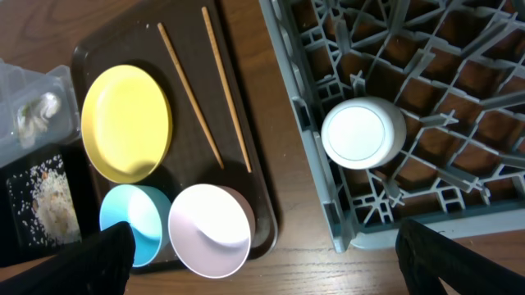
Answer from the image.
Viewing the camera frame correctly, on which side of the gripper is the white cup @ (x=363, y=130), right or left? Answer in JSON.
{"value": "right"}
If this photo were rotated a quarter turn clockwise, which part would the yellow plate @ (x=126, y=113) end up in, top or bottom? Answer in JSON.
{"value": "top"}
